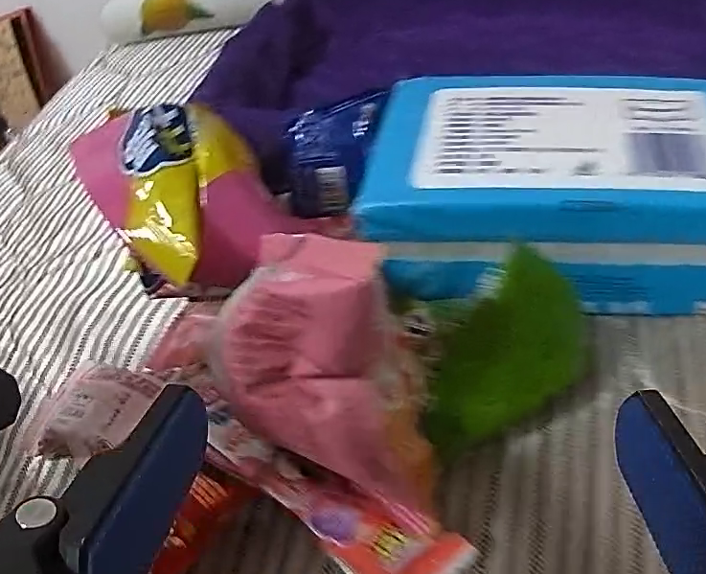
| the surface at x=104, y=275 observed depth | 31.3 centimetres |
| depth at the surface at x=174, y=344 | 22.7 centimetres |
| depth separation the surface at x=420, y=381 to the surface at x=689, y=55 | 13.9 centimetres |
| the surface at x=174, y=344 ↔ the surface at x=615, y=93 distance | 20.8 centimetres |
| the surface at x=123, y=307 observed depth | 29.1 centimetres |
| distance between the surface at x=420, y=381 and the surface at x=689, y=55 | 29.8 centimetres |
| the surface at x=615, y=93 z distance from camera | 22.1 centimetres |
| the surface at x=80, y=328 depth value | 28.8 centimetres |
